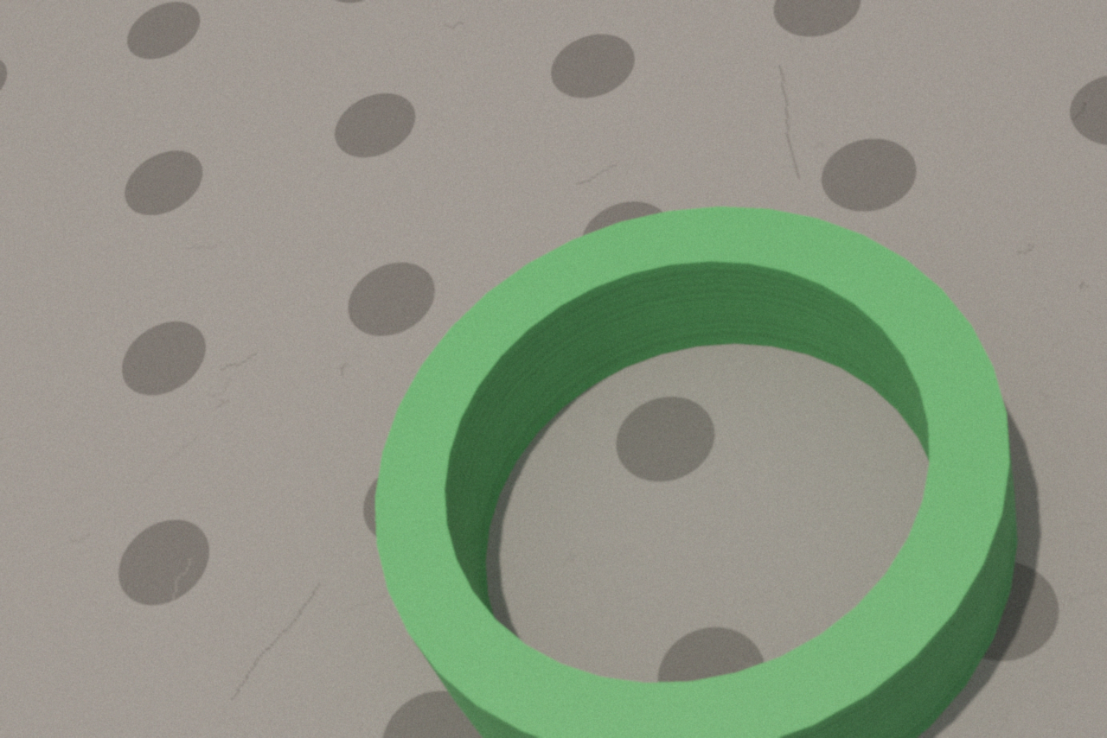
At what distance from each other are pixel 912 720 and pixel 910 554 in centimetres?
2.5

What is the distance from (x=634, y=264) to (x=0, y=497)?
12.9 centimetres

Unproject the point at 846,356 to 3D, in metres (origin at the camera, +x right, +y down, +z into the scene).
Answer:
(0.049, -0.002, 0.319)

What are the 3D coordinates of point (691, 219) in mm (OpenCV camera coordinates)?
(23, -25, 320)

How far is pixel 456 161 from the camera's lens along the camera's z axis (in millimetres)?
374

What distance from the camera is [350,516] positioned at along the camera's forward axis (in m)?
0.33

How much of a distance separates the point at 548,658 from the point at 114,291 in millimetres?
143

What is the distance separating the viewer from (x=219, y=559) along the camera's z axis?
0.33 m

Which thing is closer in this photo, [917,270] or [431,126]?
[917,270]

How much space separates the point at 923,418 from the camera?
29.8 centimetres

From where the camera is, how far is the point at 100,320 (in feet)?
1.23

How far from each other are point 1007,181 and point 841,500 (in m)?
0.07

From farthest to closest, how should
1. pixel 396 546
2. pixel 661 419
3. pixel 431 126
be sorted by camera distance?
pixel 431 126, pixel 661 419, pixel 396 546

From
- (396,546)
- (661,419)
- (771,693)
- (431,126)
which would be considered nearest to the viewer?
(771,693)

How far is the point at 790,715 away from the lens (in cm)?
26.5

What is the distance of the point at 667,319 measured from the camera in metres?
0.33

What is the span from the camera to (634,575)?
311 millimetres

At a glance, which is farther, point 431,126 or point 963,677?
point 431,126

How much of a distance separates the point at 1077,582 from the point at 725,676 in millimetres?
61

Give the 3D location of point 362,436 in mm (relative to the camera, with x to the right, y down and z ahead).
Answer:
(-34, 12, 341)

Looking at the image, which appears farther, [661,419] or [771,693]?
[661,419]

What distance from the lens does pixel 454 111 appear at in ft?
1.25
